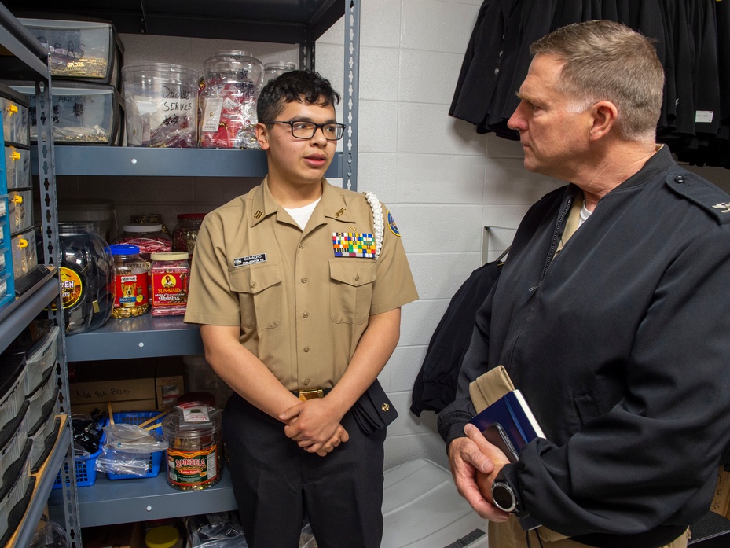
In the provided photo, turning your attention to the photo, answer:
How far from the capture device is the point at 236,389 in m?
1.54

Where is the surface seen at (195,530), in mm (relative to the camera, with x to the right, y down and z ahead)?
(-570, 860, 1961)

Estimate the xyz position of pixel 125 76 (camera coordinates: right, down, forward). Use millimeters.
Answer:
(-718, -591, 1750)

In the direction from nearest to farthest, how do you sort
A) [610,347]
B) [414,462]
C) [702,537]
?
[610,347]
[702,537]
[414,462]

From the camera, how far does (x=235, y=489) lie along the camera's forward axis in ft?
5.61

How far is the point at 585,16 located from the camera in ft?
7.17

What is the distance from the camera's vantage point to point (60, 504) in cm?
170

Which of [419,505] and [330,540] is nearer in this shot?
[330,540]

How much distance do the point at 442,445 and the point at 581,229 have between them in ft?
6.10

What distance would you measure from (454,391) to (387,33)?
148 cm

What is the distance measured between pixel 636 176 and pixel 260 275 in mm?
922

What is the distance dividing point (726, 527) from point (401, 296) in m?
1.52

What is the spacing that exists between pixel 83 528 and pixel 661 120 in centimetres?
251

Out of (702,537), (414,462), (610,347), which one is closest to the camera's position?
(610,347)

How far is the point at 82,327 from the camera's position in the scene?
1722 mm

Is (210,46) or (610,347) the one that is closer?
(610,347)

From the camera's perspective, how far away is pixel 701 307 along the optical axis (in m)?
0.93

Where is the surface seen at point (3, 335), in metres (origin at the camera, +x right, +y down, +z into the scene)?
(-0.60, 0.10, 0.97)

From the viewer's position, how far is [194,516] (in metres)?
2.01

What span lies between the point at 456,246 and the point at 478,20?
952 millimetres

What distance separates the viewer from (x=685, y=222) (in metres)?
1.00

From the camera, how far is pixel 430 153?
253 centimetres

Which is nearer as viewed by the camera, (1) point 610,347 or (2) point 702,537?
(1) point 610,347
